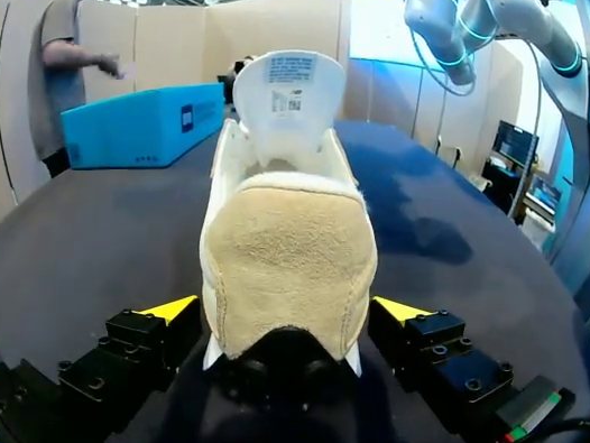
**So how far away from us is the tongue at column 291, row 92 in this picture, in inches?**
5.9 in

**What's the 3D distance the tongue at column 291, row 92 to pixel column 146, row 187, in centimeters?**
27.5 cm

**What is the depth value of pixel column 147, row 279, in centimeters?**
17.0 cm

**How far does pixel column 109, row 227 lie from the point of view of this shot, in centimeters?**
22.0 cm

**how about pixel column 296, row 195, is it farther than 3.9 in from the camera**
no

